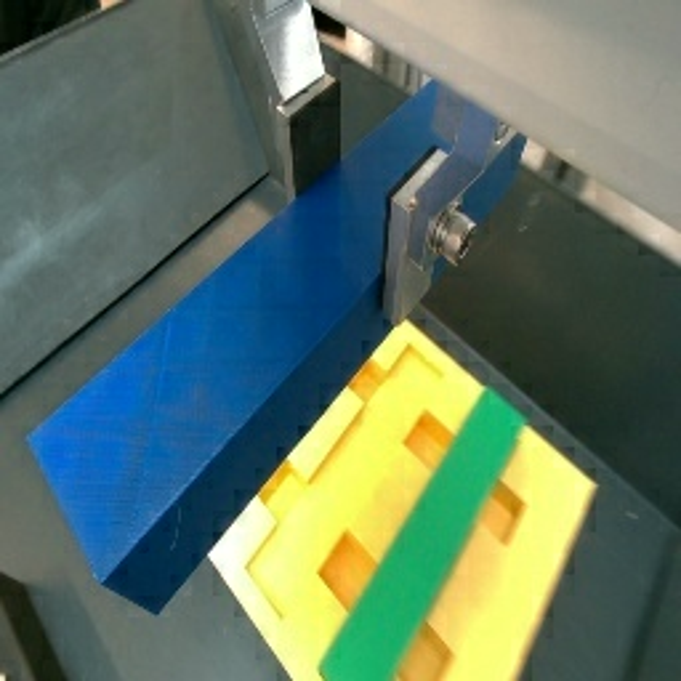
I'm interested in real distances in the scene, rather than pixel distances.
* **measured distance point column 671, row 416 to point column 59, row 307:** 578 mm
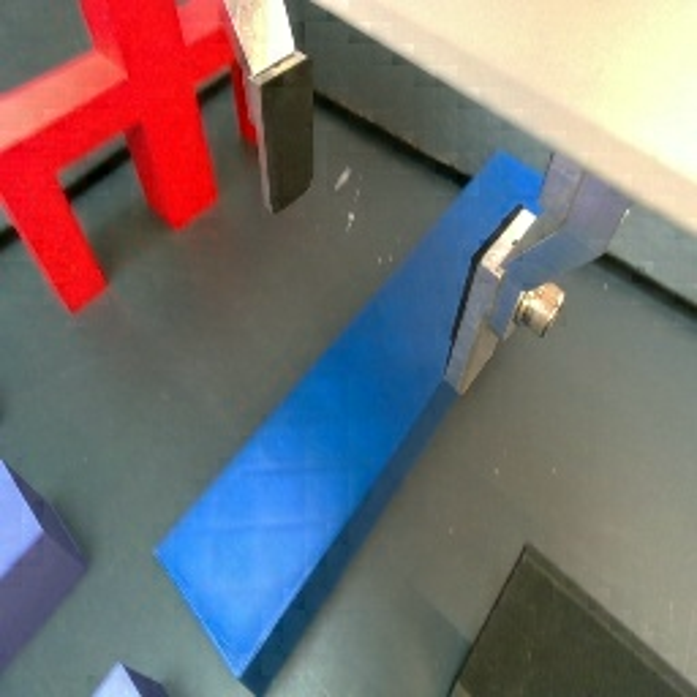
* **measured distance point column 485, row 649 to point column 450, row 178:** 199 mm
